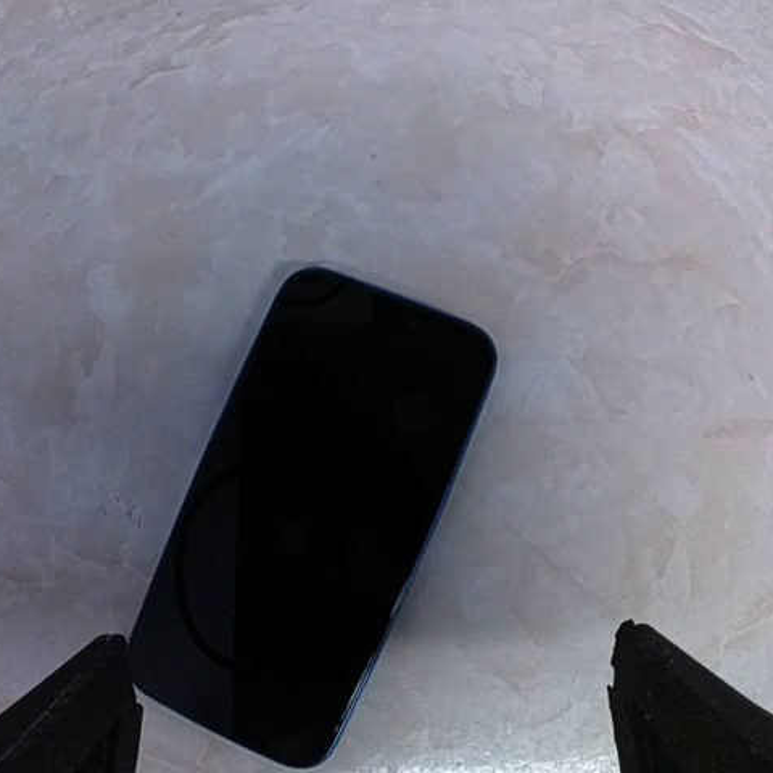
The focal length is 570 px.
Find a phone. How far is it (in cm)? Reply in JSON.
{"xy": [319, 490], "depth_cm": 16.2}
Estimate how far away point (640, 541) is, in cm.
16.3
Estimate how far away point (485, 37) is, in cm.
20.9
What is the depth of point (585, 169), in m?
0.192
